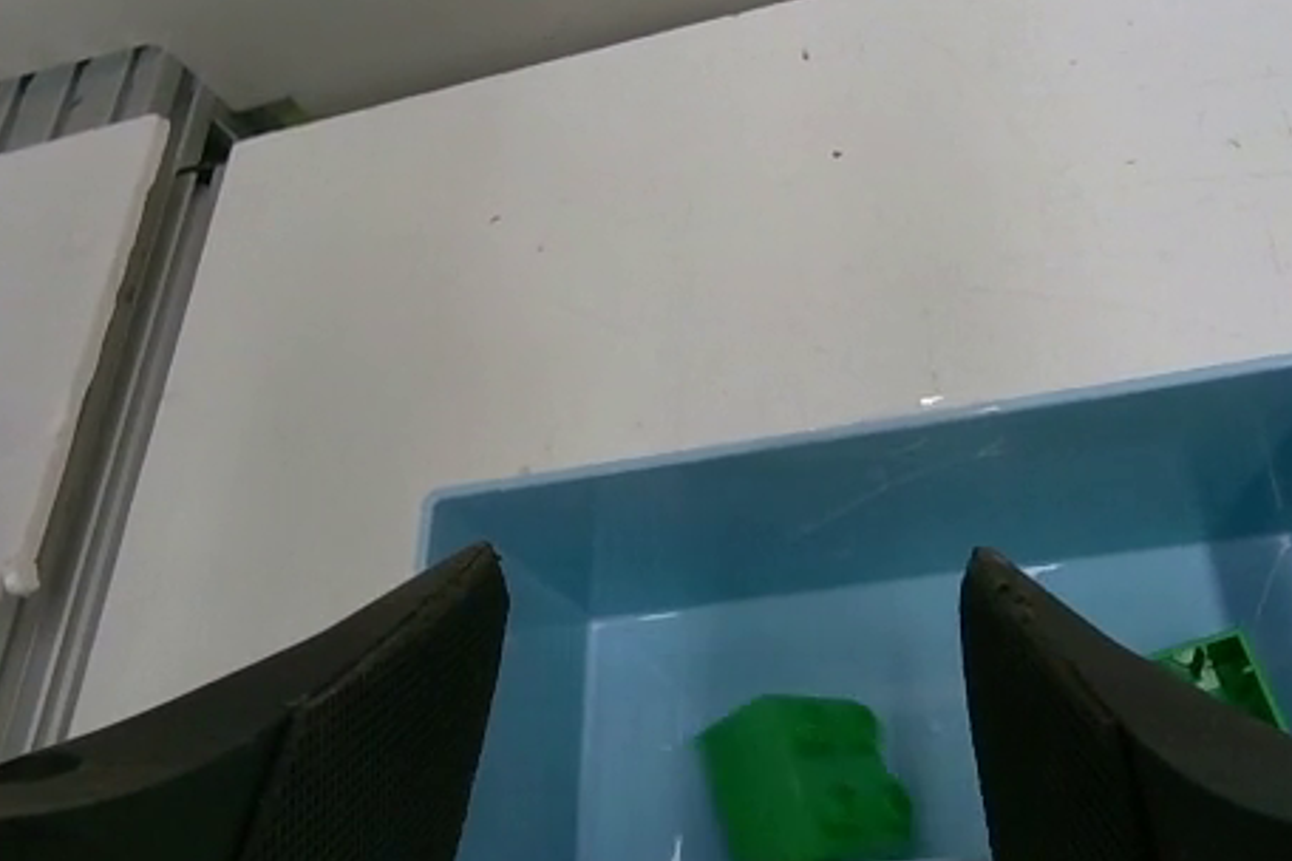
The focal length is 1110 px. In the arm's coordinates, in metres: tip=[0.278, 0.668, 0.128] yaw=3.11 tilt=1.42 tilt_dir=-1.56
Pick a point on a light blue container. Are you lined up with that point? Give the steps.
Light blue container: pixel (1256, 497)
Going straight down, the gripper lands at: (846, 723)
Error right in the image ~ 0.081 m
Error up in the image ~ 0.040 m
Image right, in the arm's axes = (cos(yaw), sin(yaw)) = (cos(3.11), sin(3.11)) = (-1.000, 0.032)
Image up, in the arm's axes = (-sin(yaw), cos(yaw)) = (-0.032, -1.000)
Move = error right * image right + error up * image up = 0.081 * (-1.000, 0.032) + 0.040 * (-0.032, -1.000) = (-0.082, -0.037) m
Target = tip + move = (0.278, 0.668) + (-0.082, -0.037) = (0.196, 0.631) m
Length of the move = sqrt((-0.082)**2 + (-0.037)**2) = 0.090 m
Lined up (within 0.02 m)? 0.090 >= 0.02, so no
